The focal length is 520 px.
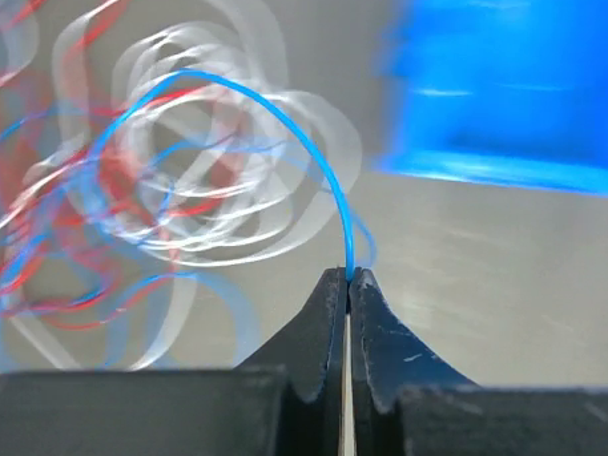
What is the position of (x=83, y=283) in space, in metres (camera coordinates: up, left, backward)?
(-0.034, 0.133, -0.326)

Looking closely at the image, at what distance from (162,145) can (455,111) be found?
0.185 metres

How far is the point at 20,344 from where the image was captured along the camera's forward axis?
328mm

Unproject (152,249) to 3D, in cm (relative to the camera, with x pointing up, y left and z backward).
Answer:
(-1.3, 9.2, -32.6)

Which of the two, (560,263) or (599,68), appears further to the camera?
(560,263)

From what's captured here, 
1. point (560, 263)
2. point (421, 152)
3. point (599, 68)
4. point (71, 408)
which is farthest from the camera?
point (560, 263)

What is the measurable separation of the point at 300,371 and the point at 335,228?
0.259 metres

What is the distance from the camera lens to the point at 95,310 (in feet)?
1.079

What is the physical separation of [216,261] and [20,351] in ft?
0.422

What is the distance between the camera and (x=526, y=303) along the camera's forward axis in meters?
0.353

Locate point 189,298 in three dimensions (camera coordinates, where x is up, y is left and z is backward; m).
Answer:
(-0.044, 0.071, -0.333)

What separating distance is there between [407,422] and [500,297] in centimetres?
34.5

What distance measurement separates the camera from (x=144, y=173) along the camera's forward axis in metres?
0.320

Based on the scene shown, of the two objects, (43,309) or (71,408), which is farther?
(43,309)

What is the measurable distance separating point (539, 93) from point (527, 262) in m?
0.115

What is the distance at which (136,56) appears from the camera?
0.311 meters

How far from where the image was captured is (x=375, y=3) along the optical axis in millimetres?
318

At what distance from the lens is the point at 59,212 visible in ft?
1.047

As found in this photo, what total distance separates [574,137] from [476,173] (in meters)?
0.103

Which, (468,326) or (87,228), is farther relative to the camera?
(468,326)

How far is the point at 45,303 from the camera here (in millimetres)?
326

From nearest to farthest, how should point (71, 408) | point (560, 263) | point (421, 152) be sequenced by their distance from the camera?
1. point (71, 408)
2. point (421, 152)
3. point (560, 263)

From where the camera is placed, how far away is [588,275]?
35.5 centimetres
